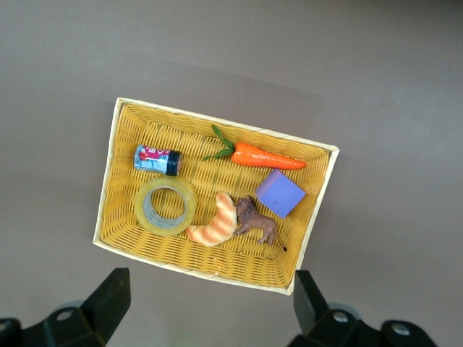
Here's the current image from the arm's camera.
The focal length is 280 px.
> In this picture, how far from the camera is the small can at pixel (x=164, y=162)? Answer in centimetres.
roughly 50.1cm
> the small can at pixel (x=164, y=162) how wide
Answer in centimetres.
roughly 4.1cm
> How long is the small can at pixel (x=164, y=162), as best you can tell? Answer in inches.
roughly 3.2in
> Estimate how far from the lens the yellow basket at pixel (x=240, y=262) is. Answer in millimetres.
roughly 556mm
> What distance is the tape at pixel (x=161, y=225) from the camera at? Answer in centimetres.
roughly 52.4cm
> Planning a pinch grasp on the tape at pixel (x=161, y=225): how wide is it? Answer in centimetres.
roughly 11.2cm
